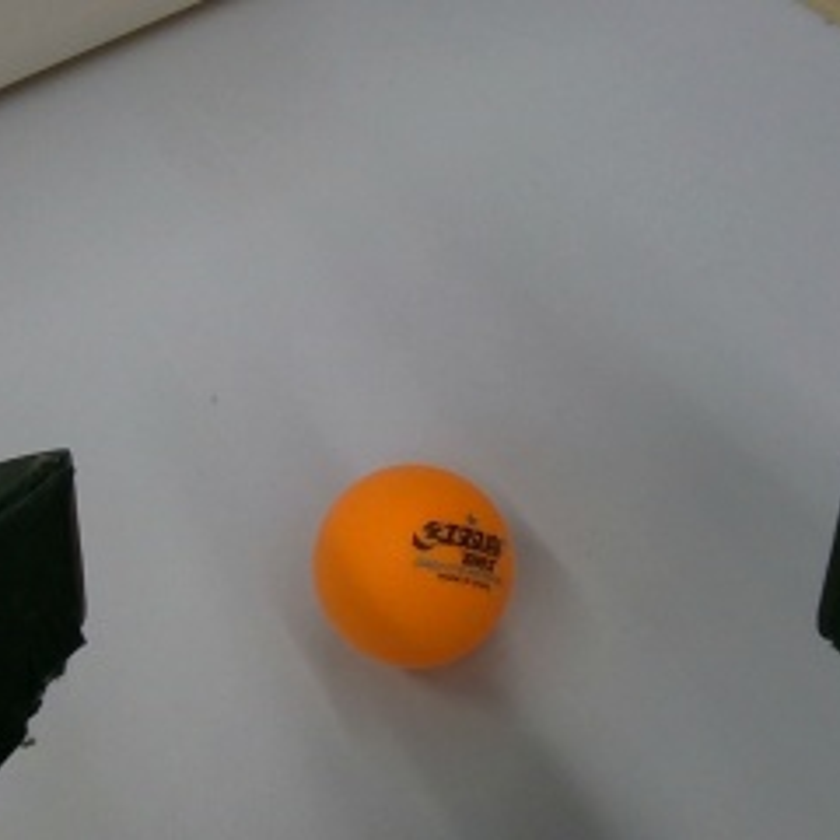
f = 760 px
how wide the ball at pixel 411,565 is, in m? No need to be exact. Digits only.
0.04

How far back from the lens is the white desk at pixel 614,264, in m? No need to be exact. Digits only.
0.21

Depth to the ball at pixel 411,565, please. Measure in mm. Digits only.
136

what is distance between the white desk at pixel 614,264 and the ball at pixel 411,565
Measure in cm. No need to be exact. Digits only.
12

